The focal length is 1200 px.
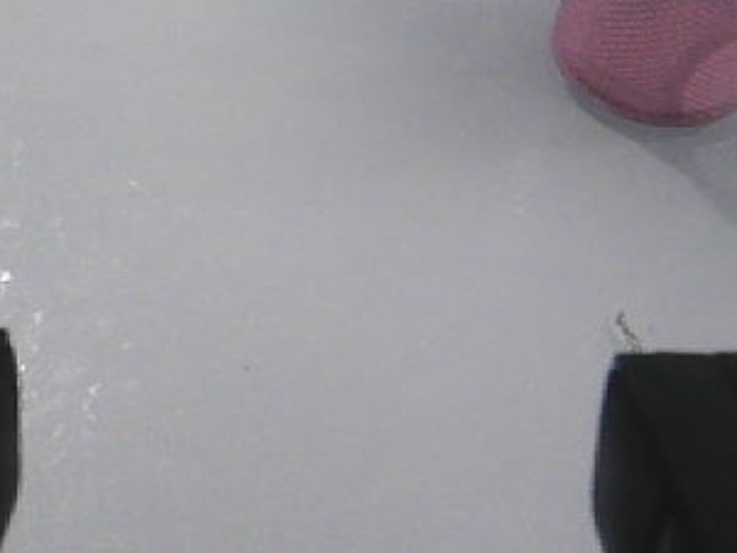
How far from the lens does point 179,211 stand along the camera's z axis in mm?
429

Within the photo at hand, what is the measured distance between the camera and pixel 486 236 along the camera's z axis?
0.426 meters

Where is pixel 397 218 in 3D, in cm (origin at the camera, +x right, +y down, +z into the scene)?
(1.0, -2.1, 42.9)

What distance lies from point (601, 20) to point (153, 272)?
182mm

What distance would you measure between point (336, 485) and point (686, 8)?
193 millimetres

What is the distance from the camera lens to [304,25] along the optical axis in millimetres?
477

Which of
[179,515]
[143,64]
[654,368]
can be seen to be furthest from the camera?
[143,64]

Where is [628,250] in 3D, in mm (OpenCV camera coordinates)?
(90, -9, 424)

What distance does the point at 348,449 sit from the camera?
384mm

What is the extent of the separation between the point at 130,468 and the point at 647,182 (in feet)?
0.680

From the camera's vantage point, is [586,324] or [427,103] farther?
[427,103]

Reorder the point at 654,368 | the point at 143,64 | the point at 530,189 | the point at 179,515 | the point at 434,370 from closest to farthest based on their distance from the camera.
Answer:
the point at 654,368, the point at 179,515, the point at 434,370, the point at 530,189, the point at 143,64

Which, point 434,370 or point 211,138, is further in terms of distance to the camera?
point 211,138

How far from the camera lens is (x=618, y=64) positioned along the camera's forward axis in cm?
43.4

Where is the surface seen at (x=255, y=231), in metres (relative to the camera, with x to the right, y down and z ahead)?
(-0.040, -0.016, 0.425)

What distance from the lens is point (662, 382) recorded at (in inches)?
4.19

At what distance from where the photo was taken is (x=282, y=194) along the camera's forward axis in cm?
43.4

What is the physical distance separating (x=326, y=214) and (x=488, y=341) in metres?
0.074

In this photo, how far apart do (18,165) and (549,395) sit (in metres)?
0.208

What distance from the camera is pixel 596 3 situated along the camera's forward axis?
422mm

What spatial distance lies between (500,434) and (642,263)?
8.3 centimetres

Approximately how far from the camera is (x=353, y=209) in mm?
431
